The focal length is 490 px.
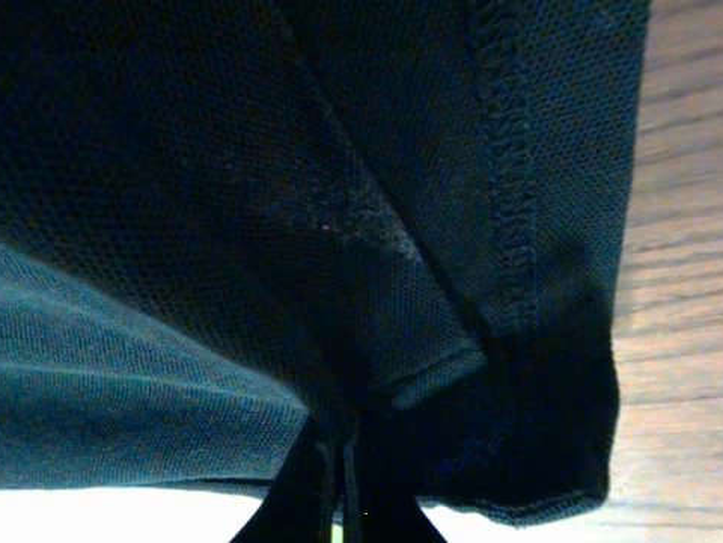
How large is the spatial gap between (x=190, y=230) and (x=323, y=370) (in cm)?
3.7

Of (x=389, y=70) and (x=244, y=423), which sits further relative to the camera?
(x=244, y=423)

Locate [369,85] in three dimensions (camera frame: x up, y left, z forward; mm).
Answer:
(24, -1, 64)

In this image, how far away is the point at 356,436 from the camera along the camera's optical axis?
82mm

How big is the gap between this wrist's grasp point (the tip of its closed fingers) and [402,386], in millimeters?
18

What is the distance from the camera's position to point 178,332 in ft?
0.26

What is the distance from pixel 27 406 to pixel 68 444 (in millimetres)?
15

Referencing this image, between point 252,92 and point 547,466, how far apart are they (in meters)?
0.09

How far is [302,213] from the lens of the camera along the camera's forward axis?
7.6cm

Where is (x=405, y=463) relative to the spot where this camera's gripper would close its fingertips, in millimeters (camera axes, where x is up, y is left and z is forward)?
(-6, -14, 9)

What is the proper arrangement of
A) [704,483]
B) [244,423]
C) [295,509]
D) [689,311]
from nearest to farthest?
[295,509]
[689,311]
[244,423]
[704,483]

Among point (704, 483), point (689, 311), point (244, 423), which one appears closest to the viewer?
point (689, 311)

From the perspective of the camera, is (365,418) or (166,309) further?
(365,418)

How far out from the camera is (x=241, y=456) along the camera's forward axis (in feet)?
0.40

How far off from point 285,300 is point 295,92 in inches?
1.42

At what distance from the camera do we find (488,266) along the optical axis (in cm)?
8.2

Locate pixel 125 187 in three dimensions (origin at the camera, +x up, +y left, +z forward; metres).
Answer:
(0.012, 0.033, 0.066)

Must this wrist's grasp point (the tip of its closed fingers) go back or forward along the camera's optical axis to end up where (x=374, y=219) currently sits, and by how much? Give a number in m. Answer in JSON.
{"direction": "back", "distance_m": 0.017}

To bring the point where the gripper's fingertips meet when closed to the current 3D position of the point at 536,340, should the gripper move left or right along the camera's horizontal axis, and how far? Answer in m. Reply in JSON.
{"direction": "right", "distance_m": 0.037}

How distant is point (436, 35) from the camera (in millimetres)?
59

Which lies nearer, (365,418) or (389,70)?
(389,70)

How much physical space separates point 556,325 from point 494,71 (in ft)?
0.16

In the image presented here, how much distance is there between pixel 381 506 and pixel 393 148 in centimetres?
4.7

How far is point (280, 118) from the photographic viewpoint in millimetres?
66

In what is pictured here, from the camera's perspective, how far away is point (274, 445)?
0.12m

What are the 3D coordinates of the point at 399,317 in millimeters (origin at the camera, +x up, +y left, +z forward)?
(-8, -7, 90)

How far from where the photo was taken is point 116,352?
0.10 m
